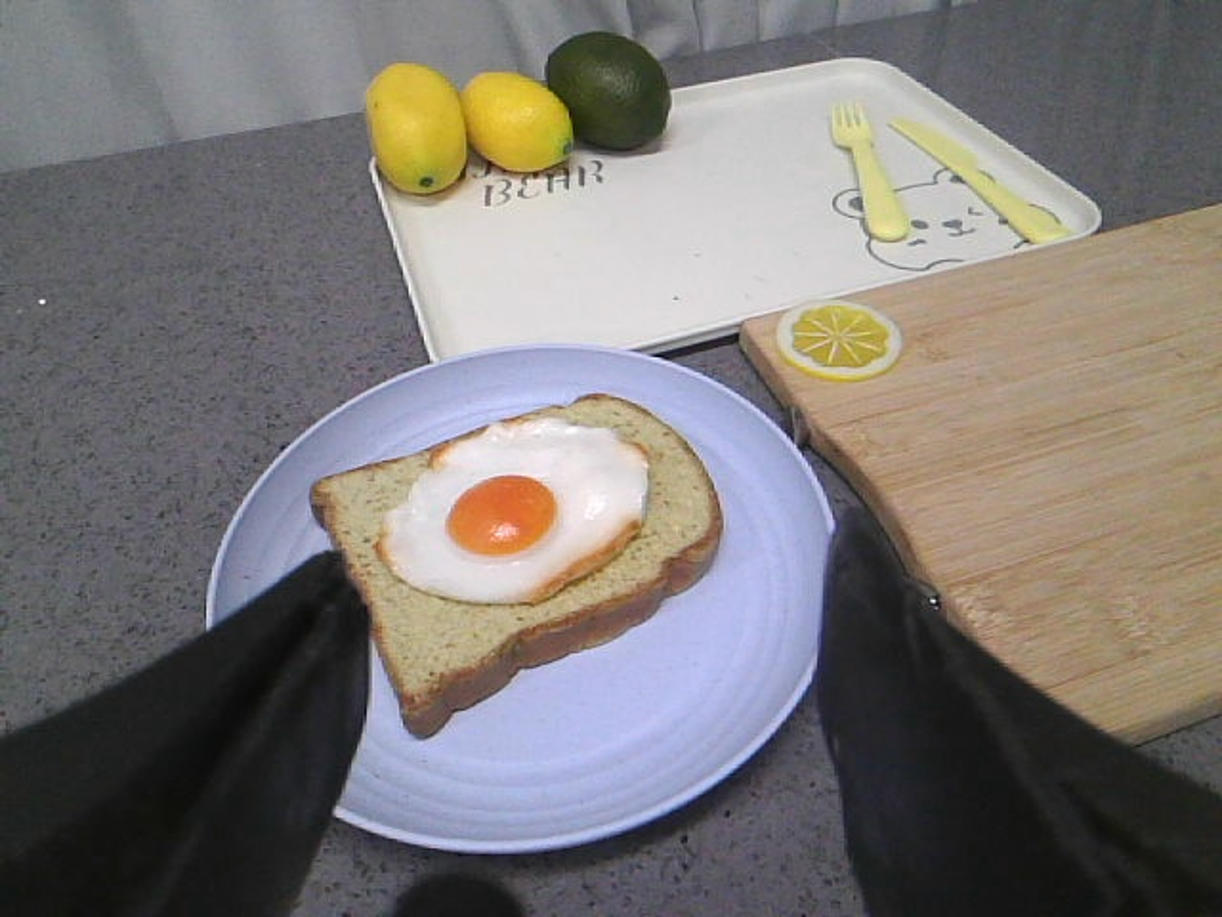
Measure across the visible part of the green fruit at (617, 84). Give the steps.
True span ≈ 6.3 cm
Edge pixels: (569, 109), (660, 64)
Span in pixels = √((660 − 569)² + (109 − 64)²) = 102 px
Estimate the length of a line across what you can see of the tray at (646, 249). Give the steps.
True span ≈ 37.7 cm
Edge pixels: (407, 283), (1001, 140)
Span in pixels = √((1001 − 407)² + (283 − 140)²) = 611 px
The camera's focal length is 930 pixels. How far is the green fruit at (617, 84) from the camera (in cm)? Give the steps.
Distance from the camera = focal length × true span ÷ span in pixels = 930 × 6.3 ÷ 102 = 57.4 cm
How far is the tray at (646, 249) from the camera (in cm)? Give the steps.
Distance from the camera = focal length × true span ÷ span in pixels = 930 × 37.7 ÷ 611 = 57.4 cm
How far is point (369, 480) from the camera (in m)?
0.374
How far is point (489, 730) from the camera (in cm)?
31.6
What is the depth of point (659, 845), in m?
0.292
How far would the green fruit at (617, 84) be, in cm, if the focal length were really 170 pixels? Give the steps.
Distance from the camera = focal length × true span ÷ span in pixels = 170 × 6.3 ÷ 102 = 10.5 cm
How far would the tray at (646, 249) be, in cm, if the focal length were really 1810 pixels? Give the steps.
Distance from the camera = focal length × true span ÷ span in pixels = 1810 × 37.7 ÷ 611 = 111.7 cm
